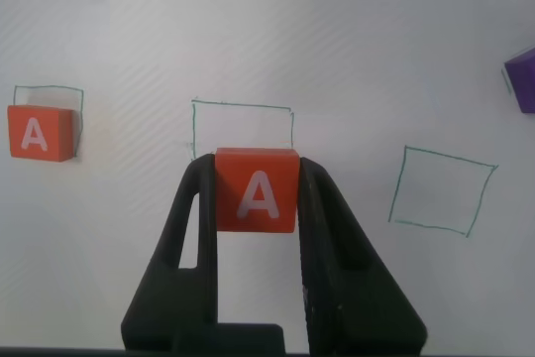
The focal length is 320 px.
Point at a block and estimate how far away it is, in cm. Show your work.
Position in the image: (40, 124)
Endpoints: (9, 133), (72, 133)
Size in the image = 72 - 9 = 63 px
Actual size ≈ 3.4 cm
Depth = focal length × actual size / size in the image = 320 × 3.4 / 63 = 17.3 cm
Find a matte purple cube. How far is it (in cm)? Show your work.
Position in the image: (528, 65)
Endpoints: (527, 52), (527, 112)
Size in the image = 112 - 52 = 60 px
Actual size ≈ 3.1 cm
Depth = focal length × actual size / size in the image = 320 × 3.1 / 60 = 16.5 cm
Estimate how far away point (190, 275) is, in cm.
7.5
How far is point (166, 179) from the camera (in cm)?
19.6
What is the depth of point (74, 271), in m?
0.215
